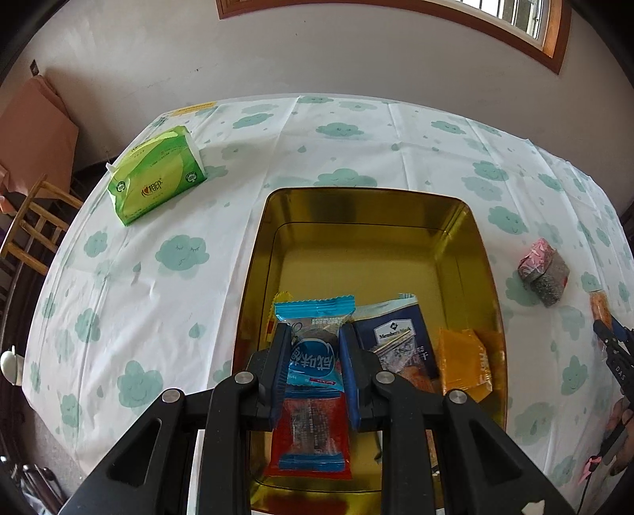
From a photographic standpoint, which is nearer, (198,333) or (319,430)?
(319,430)

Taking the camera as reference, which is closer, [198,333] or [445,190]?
[198,333]

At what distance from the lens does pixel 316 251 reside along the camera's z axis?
0.221 meters

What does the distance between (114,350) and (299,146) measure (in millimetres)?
334

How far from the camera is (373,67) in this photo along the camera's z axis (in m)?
0.739

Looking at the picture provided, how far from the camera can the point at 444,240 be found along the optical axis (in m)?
0.217

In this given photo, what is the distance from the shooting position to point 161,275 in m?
0.218

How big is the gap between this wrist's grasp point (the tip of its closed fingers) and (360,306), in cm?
6.1

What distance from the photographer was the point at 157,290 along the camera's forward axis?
0.691 ft

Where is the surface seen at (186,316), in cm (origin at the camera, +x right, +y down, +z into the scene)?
(-11.7, 4.3, 19.7)

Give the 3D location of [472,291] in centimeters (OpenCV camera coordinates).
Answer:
(13.2, 1.8, 17.4)

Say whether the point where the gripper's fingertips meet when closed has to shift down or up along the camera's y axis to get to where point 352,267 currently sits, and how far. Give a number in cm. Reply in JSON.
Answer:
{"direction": "up", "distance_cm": 3.6}

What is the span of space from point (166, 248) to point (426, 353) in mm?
270

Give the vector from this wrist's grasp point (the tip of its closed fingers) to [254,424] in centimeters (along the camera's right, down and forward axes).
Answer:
(-2.0, 1.6, -6.4)

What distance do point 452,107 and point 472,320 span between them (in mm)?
1114

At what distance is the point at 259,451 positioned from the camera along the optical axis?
0.464 feet

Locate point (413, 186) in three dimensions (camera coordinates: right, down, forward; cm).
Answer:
(11.3, -9.7, 25.6)

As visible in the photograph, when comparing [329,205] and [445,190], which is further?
[445,190]

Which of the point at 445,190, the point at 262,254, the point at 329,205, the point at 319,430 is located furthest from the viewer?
the point at 445,190

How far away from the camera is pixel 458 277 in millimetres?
199

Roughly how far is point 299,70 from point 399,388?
1.165 m

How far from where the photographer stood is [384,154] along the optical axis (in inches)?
11.21

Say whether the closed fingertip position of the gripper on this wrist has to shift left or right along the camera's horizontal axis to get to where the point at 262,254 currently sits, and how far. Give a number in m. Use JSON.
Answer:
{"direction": "left", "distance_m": 0.040}

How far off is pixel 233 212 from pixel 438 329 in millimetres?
231

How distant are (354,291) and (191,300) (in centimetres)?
14.8

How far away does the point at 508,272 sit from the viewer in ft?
0.654

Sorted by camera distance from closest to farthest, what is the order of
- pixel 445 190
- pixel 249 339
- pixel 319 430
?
1. pixel 319 430
2. pixel 249 339
3. pixel 445 190
